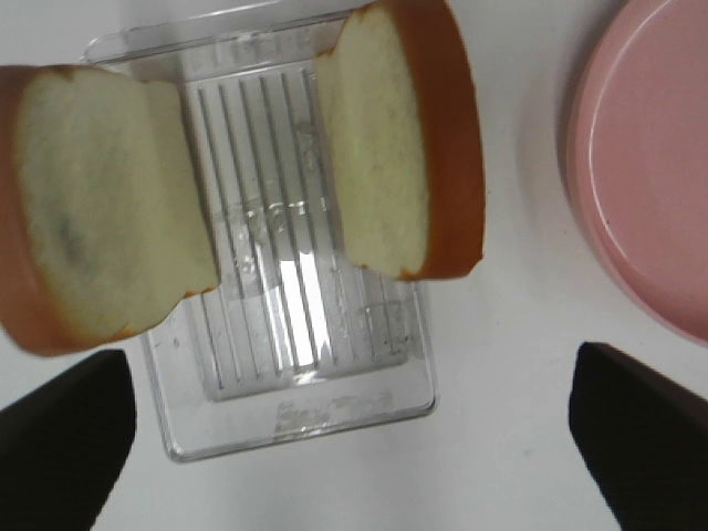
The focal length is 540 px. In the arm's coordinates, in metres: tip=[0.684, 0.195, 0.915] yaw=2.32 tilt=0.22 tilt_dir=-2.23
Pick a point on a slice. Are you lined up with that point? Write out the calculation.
Slice: pixel (104, 237)
Spot straight below the gripper: (356, 259)
Offset right in the image ≈ -0.091 m
Offset up in the image ≈ 0.019 m
Image right, in the arm's axes = (cos(yaw), sin(yaw)) = (cos(2.32), sin(2.32)) = (-0.681, 0.732)
Image up, in the arm's axes = (-sin(yaw), cos(yaw)) = (-0.732, -0.681)
Move = offset right × image right + offset up × image up = -0.091 × (-0.681, 0.732) + 0.019 × (-0.732, -0.681) = (0.048, -0.080) m
Goal = tip + move = (0.684, 0.195) + (0.048, -0.080) = (0.732, 0.115) m
Length of the move = √(0.048² + (-0.080)²) = 0.093 m
Lined up (within 0.02 m)? 0.093 ≥ 0.02, so no
